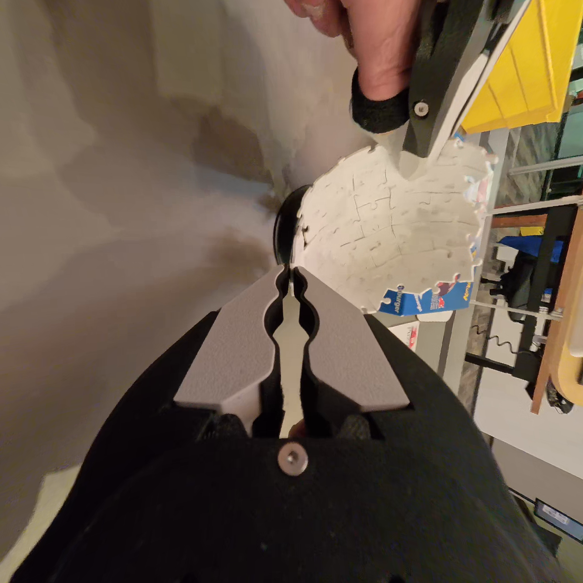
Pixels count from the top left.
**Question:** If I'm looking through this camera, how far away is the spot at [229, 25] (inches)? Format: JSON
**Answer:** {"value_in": 5.6}

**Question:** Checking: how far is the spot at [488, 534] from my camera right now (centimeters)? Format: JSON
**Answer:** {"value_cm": 4.1}

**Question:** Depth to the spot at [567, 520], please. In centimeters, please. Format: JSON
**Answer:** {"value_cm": 197.0}

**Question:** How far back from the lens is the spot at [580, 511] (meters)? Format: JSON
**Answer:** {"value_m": 3.270}

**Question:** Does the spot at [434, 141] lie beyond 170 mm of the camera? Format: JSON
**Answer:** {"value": false}

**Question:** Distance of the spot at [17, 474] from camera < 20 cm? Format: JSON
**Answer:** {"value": true}

